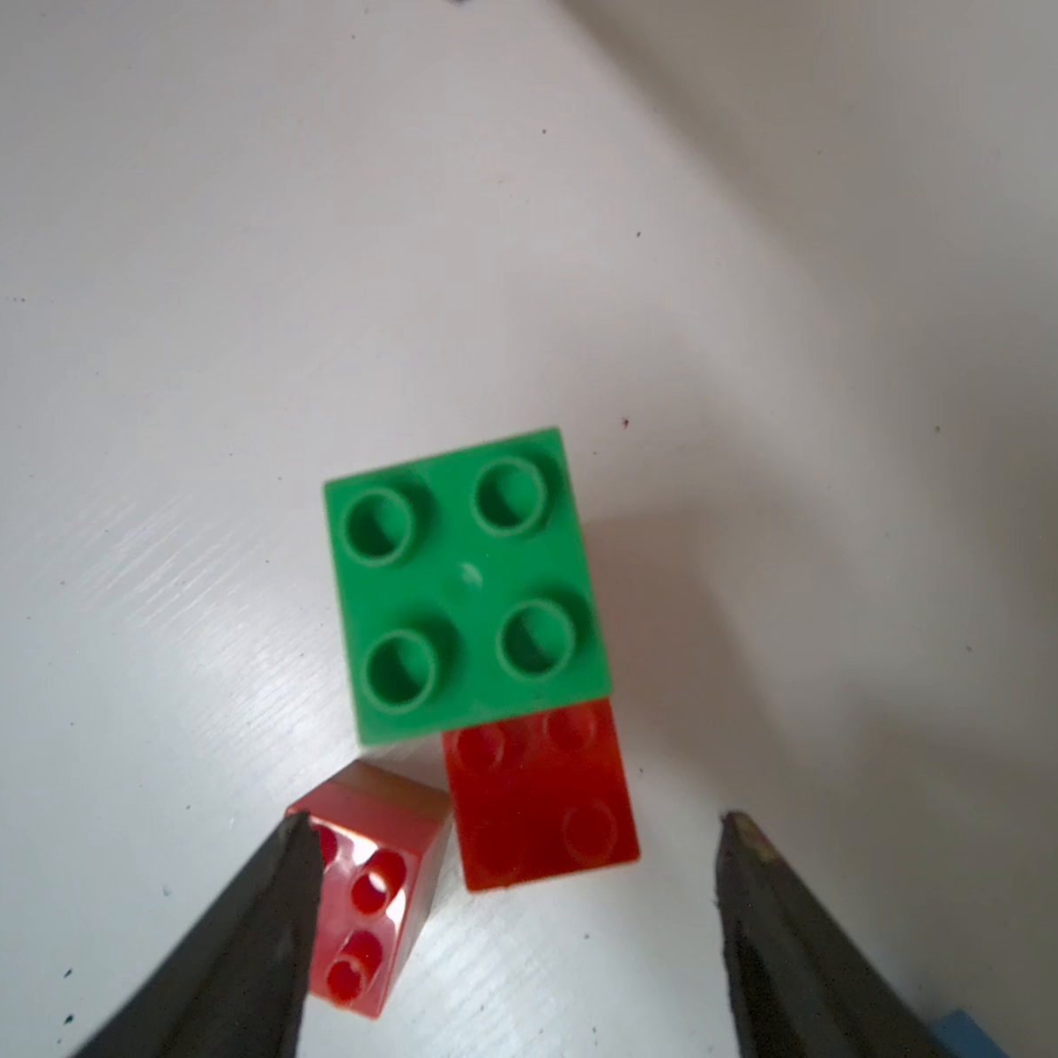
The width of the green brick is 32mm.
From the viewpoint of this photo, the green brick is 77mm away.
